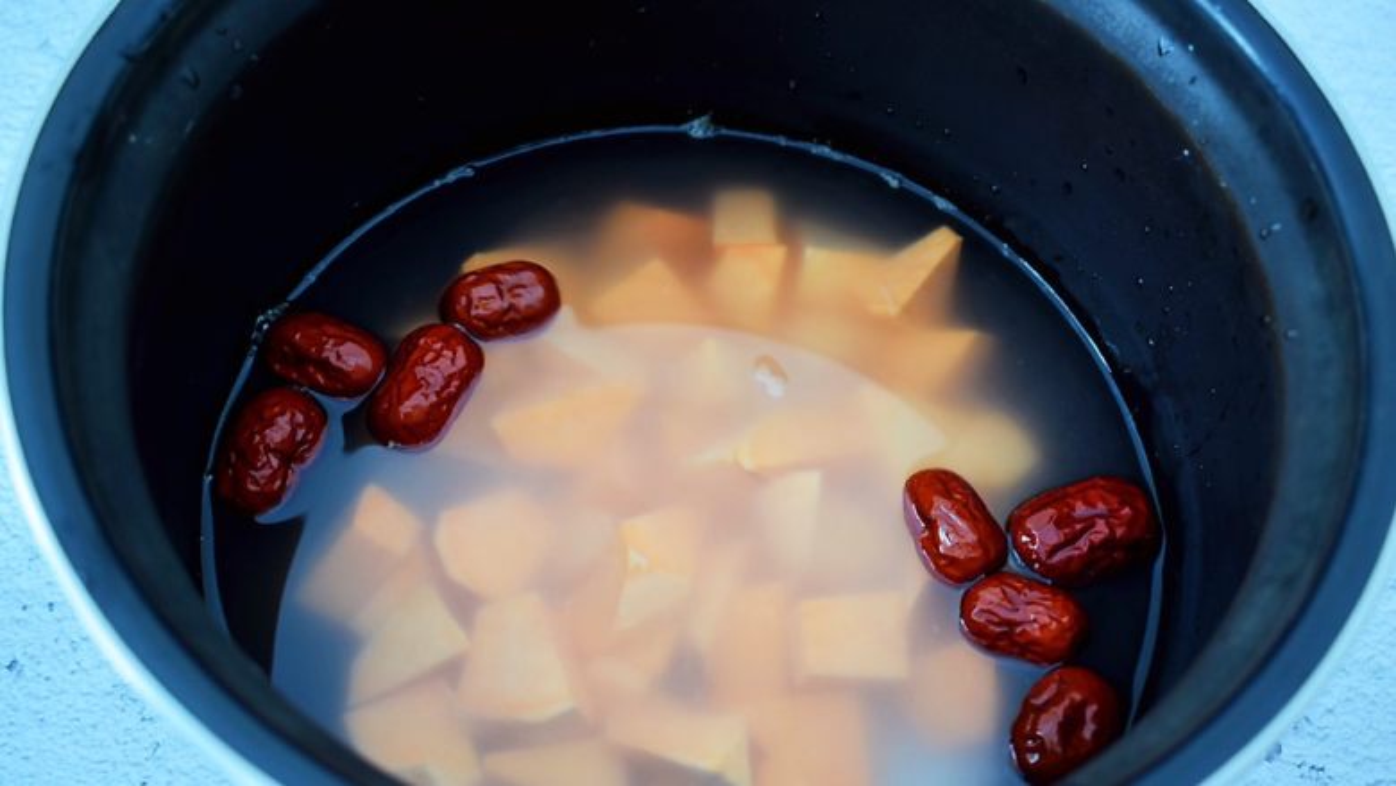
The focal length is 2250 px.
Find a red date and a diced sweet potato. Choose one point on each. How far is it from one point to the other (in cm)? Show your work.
Red date: pixel (1085, 530), depth: about 47.6 cm
Diced sweet potato: pixel (566, 425), depth: about 49.4 cm
Difference across the image: about 11.3 cm
Depth difference = 49.4 - 47.6 = 1.8 cm
Straight-line distance = sqrt(difference across the image^2 + depth difference^2) = sqrt(11.3^2 + 1.8^2) = 11.4 cm
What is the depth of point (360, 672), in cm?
46.5
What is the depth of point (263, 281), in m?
0.498
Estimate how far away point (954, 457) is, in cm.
49.8
